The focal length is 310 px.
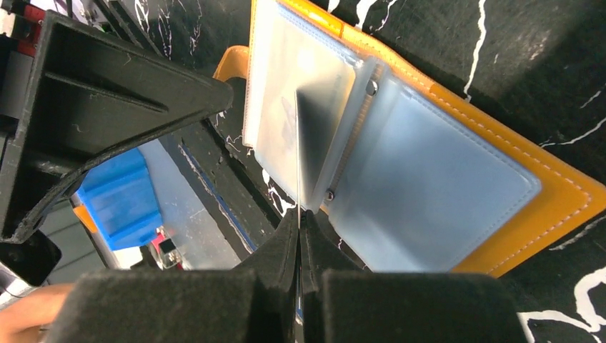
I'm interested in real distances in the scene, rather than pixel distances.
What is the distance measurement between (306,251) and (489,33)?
8.5 cm

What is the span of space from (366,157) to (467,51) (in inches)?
2.09

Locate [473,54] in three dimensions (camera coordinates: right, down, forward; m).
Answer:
(0.053, -0.038, 0.097)

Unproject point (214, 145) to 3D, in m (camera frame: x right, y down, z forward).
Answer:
(-0.086, -0.028, 0.296)

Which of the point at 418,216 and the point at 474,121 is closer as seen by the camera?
the point at 474,121

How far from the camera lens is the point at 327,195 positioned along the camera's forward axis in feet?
0.526

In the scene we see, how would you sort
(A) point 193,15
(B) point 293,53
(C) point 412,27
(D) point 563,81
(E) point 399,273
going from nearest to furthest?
(E) point 399,273 → (D) point 563,81 → (C) point 412,27 → (B) point 293,53 → (A) point 193,15

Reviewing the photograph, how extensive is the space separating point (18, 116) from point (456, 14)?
17.5cm

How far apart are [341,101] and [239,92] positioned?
108 mm

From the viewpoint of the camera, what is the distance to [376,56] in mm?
115

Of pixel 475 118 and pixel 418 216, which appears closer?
pixel 475 118

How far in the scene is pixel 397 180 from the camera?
12.3 cm

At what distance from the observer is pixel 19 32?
0.398ft

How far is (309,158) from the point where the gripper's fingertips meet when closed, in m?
0.028

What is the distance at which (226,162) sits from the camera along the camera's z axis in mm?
289

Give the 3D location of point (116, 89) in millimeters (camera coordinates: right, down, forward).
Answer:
(-88, -40, 144)

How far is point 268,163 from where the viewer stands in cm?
19.3

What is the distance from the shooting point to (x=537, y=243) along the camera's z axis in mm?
100

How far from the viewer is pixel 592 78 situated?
0.079 m

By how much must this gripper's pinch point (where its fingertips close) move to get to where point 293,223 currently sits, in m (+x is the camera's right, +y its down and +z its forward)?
(-0.002, 0.000, -0.029)

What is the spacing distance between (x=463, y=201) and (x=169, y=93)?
0.139 metres

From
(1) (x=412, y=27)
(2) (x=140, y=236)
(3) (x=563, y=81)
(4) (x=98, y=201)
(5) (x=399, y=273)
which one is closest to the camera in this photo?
(5) (x=399, y=273)

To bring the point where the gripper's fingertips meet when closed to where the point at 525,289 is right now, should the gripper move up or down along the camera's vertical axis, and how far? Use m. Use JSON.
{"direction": "down", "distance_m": 0.024}

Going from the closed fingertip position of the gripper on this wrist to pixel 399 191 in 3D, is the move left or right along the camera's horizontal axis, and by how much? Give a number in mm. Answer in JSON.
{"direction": "right", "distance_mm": 40}

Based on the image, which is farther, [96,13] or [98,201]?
[98,201]

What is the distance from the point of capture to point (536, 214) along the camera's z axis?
9.5cm

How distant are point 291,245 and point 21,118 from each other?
0.393ft
